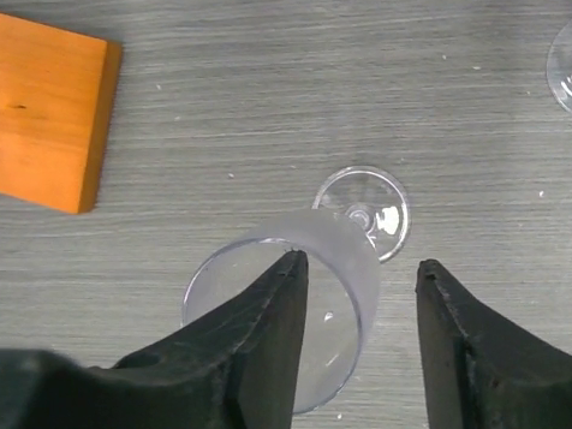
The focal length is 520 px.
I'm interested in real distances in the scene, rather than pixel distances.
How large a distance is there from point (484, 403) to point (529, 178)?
0.292 meters

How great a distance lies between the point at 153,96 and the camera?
376 mm

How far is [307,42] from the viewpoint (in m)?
0.341

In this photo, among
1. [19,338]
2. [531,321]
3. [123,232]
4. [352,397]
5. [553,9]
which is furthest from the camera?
[19,338]

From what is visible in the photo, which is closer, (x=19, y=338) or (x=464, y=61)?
(x=464, y=61)

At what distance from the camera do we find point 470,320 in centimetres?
9.0

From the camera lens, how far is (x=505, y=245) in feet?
1.069

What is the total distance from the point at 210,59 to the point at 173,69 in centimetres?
2.7

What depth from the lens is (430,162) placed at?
331mm

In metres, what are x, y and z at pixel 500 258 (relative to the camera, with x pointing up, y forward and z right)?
(-0.030, 0.328, 0.142)

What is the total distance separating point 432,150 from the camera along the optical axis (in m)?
0.330

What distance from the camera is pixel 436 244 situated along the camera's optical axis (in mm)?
338

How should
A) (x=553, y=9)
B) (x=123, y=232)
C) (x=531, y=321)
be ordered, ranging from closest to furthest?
1. (x=553, y=9)
2. (x=531, y=321)
3. (x=123, y=232)

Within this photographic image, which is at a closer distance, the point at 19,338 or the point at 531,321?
the point at 531,321

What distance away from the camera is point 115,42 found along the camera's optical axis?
0.375 m

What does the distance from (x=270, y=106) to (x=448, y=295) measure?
270mm

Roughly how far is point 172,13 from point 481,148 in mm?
225

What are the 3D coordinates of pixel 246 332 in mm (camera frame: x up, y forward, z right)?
(-20, 90, -6)

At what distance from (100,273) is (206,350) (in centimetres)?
34.9

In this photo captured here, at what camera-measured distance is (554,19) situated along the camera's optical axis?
0.975 ft

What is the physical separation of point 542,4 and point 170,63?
0.247 metres

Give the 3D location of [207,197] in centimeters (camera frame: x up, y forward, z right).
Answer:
(1.2, 37.7, -5.3)
